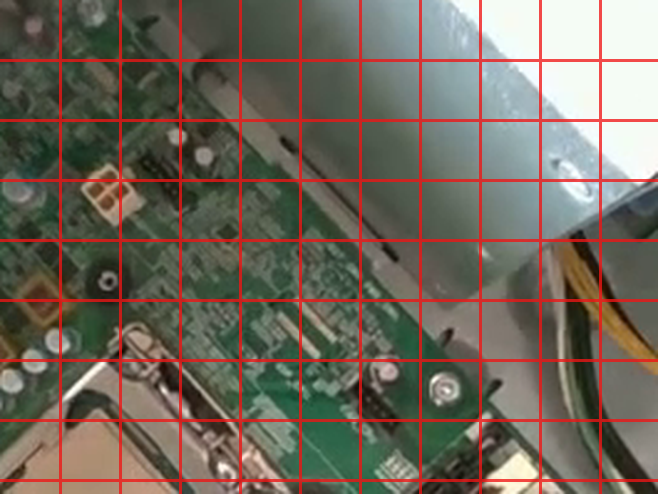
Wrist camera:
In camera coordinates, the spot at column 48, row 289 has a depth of 24 cm.
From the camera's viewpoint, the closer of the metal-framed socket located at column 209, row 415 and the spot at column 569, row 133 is the spot at column 569, row 133.
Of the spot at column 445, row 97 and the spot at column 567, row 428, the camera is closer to the spot at column 445, row 97.
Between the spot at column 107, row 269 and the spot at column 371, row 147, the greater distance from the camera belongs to the spot at column 107, row 269.
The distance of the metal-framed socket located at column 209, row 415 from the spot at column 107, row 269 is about 4 cm.
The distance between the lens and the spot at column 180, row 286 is 24 cm.
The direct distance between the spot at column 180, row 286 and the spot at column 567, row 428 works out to 10 cm.
